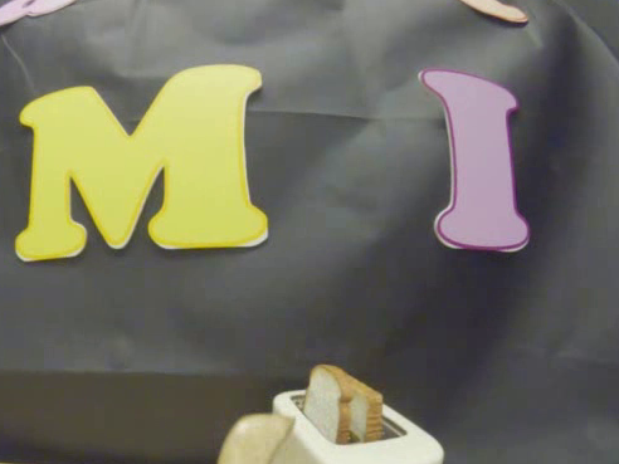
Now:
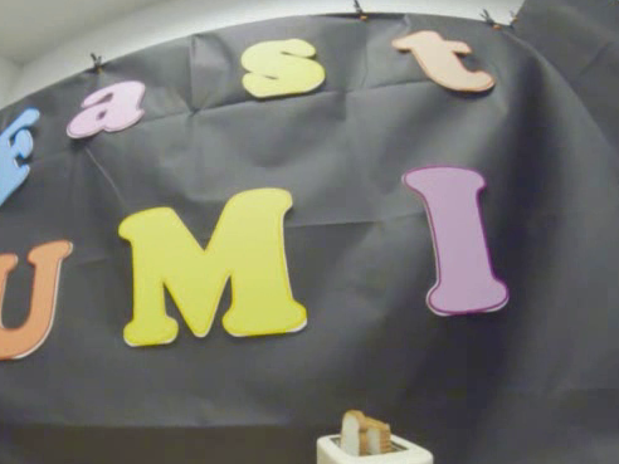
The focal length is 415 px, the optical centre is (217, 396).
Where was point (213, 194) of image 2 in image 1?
[152, 70]
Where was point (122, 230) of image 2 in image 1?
[24, 116]
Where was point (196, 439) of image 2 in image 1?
[110, 388]
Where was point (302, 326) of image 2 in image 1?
[261, 240]
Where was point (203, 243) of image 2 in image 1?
[129, 126]
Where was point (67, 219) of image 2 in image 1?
out of view
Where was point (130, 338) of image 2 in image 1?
[23, 251]
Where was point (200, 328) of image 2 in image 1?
[117, 237]
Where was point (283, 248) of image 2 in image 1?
[243, 136]
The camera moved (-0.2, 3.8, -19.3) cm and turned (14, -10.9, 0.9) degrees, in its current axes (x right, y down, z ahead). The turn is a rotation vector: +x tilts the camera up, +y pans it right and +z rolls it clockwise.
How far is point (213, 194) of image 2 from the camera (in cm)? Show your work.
In image 1: (152, 70)
Lens distortion: too large to triangulate
Estimated depth ≈ 72.1 cm
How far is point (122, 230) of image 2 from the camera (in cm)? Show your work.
In image 1: (24, 116)
Lens distortion: too large to triangulate
Estimated depth ≈ 78.5 cm
